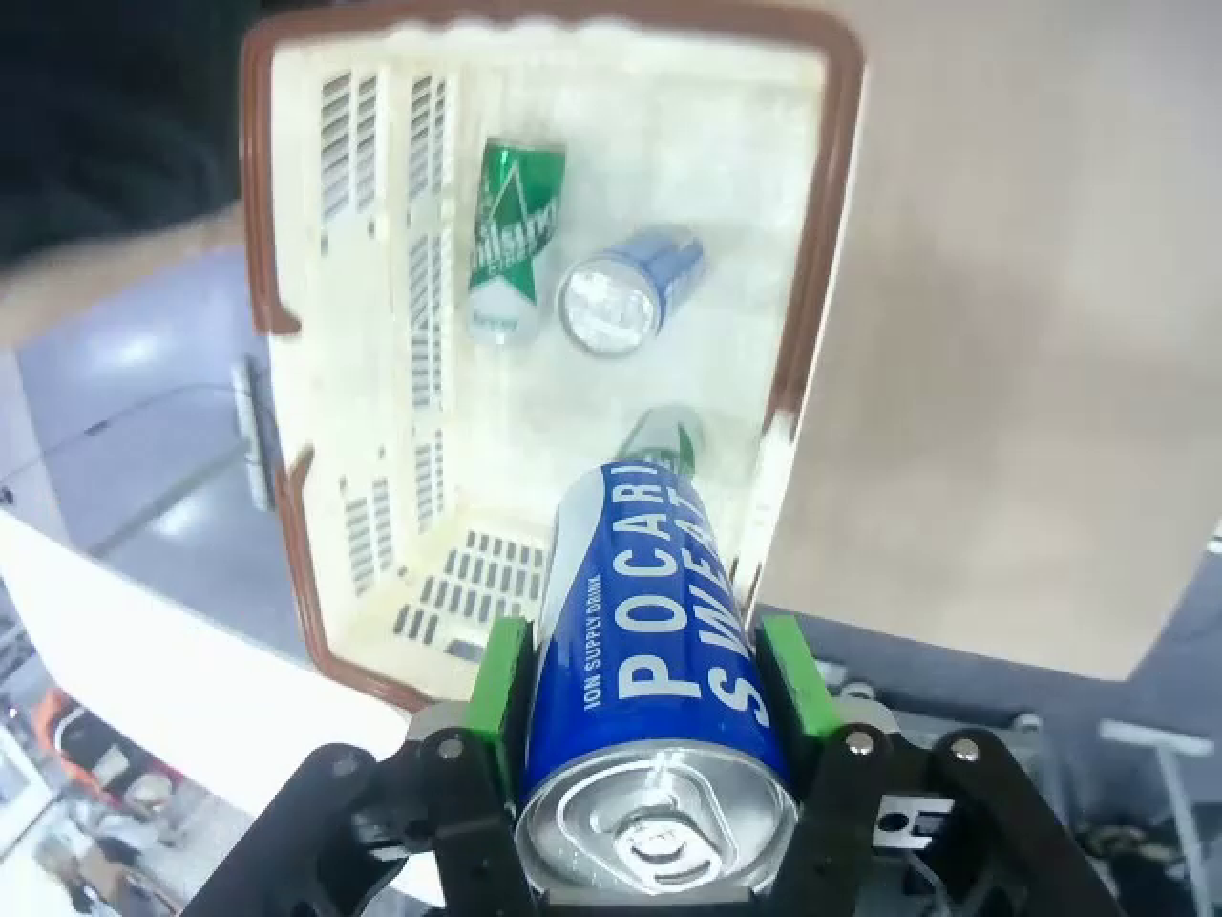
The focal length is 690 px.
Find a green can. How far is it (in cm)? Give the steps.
Pixel: (516, 276)
Opposite edges: (475, 239), (546, 246)
Size in pixels = √((546 - 475)² + (246 - 239)²) = 71 px
Physical size ≈ 4.4 cm
Distance = focal length × physical size / size in pixels = 690 × 4.4 / 71 = 42.8 cm
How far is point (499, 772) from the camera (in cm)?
10.0
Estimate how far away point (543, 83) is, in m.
0.40
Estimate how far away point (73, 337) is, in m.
1.94
